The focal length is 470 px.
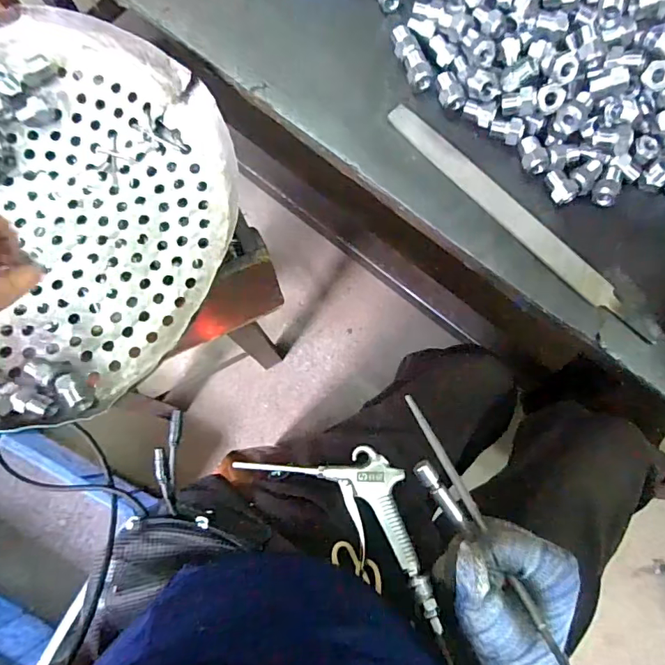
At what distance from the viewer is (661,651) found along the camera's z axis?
808 mm

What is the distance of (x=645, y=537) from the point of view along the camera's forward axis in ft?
2.932

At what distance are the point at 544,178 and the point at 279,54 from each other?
273mm

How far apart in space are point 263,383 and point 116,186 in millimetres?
543

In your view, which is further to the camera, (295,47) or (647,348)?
(295,47)

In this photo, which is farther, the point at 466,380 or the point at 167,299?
the point at 466,380

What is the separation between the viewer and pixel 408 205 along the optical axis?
1.428ft

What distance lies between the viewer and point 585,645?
0.850 meters

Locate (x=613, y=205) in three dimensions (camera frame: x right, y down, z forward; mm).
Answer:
(250, -112, 402)

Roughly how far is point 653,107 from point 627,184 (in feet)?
0.207

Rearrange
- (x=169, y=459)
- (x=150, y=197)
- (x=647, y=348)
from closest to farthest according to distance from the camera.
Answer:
(x=647, y=348)
(x=169, y=459)
(x=150, y=197)

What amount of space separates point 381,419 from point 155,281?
0.870 ft

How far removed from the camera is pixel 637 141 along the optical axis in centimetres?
40.4

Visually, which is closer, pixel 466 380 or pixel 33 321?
pixel 33 321

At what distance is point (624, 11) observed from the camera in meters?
0.377

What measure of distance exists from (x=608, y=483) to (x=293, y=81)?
18.63 inches

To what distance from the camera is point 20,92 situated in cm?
49.7

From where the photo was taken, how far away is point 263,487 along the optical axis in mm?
488

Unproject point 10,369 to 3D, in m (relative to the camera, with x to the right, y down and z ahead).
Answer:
(-0.276, 0.035, 0.440)

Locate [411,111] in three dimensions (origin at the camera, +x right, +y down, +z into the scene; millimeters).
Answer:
(75, -201, 440)

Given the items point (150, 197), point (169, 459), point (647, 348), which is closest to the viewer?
point (647, 348)

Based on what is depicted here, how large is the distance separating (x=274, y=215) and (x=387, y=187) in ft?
2.133

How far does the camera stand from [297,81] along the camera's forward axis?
46.2 cm
